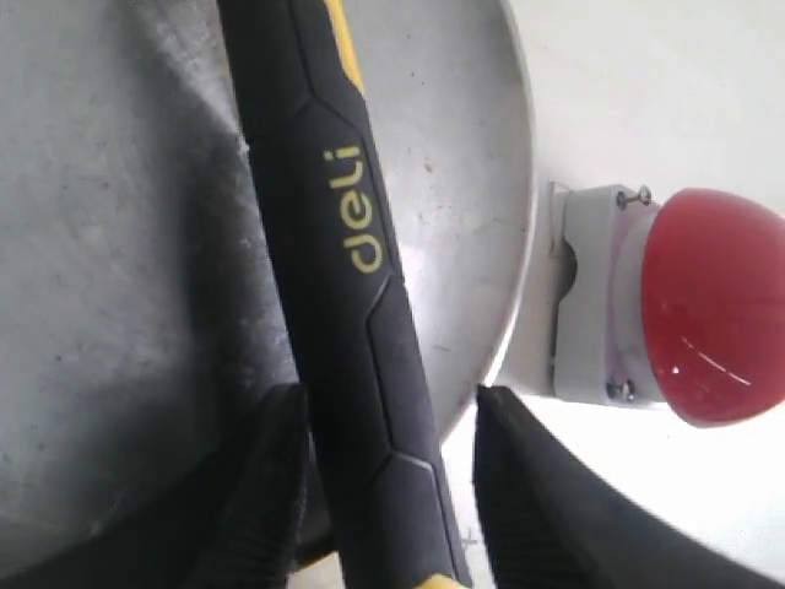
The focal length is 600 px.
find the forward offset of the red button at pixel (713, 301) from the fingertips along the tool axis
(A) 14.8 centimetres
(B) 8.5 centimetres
(B)

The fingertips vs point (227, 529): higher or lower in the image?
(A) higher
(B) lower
(A)

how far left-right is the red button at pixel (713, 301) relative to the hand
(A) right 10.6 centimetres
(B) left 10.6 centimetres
(A)

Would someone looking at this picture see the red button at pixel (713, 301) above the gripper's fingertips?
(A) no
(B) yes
(B)

